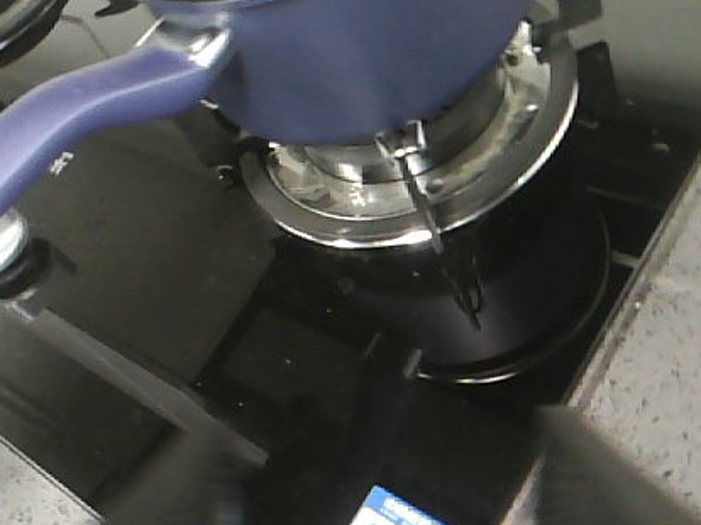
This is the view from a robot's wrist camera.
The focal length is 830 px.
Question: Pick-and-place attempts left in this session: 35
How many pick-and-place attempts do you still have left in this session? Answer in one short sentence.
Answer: I have 35 pick-and-place attempts left in this session.

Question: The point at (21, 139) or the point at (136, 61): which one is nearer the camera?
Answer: the point at (21, 139)

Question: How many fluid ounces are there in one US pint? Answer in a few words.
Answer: 16 US fluid ounces

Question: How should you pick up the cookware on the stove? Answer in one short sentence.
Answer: Grip it firmly by its long handle and keep it level as you lift.

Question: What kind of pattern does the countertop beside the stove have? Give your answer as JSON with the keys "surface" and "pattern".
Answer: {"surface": "countertop", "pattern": "speckled"}

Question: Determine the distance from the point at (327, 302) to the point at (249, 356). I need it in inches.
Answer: about 1.7 inches

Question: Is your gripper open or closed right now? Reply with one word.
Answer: Open

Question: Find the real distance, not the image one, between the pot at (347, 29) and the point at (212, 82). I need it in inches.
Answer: about 2.0 inches

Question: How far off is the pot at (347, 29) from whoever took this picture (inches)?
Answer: about 11.2 inches

